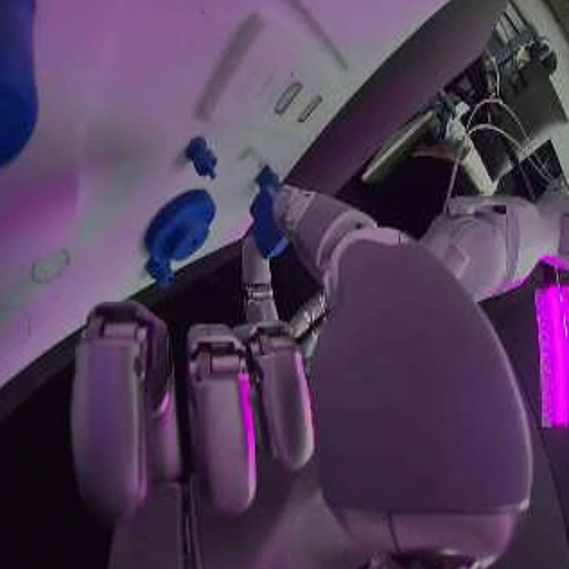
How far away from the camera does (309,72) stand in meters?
0.144

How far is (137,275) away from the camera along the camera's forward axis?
0.202m

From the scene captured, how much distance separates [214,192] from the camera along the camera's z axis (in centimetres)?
20.4

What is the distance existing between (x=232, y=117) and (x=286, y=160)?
133 mm

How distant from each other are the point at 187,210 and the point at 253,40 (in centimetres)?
10.3

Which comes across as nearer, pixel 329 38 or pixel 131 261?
pixel 329 38

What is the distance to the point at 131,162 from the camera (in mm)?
109

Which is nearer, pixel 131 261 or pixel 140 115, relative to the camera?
pixel 140 115

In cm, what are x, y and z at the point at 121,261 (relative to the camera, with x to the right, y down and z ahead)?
(-12.6, -1.6, 16.4)

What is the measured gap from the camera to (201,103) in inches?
4.52

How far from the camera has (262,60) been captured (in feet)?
0.359

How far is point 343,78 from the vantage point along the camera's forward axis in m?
0.179

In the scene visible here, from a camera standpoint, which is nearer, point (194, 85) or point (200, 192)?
point (194, 85)

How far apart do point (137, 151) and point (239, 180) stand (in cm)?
11.9

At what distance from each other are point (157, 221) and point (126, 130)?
0.252ft

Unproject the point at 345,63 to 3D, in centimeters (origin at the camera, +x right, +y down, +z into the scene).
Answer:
(4.4, -14.2, 16.0)

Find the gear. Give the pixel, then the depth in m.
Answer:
(176,230), 0.175 m

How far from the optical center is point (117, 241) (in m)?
0.145
